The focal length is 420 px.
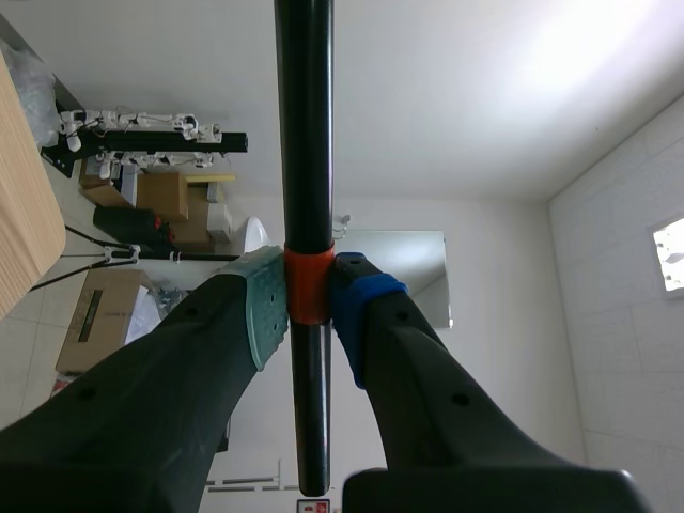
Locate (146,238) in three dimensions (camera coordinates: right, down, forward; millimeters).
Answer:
(-1015, -77, 2090)

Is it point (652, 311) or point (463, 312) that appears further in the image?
point (463, 312)

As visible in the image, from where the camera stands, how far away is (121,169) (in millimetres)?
2136

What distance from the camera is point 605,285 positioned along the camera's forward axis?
2.09m

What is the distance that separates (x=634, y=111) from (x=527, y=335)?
1.31m

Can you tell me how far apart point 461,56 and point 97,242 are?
1.79m

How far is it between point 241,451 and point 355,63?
1.89m

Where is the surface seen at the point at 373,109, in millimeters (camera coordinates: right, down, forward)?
(103, -610, 1763)

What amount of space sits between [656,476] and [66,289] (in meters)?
2.64

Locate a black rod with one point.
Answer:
[305,129]

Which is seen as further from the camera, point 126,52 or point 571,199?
point 571,199

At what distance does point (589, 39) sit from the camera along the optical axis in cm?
137.3

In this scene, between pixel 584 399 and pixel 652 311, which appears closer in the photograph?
pixel 652 311

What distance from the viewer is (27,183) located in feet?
1.54

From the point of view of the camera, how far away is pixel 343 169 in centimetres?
228.3

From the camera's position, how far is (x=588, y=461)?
2219mm

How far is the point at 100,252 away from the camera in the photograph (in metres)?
2.04

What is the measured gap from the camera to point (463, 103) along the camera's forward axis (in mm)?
1710
